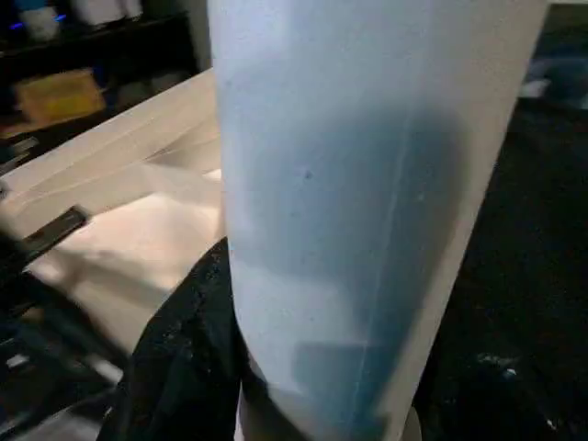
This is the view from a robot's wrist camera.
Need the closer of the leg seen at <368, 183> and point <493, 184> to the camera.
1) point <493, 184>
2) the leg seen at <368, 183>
2

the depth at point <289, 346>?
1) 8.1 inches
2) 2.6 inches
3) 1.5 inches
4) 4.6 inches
2

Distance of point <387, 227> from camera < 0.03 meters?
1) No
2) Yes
1

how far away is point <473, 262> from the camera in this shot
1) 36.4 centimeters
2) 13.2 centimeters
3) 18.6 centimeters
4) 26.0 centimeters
4

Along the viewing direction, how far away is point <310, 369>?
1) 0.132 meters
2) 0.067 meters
2

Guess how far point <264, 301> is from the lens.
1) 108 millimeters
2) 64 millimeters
2

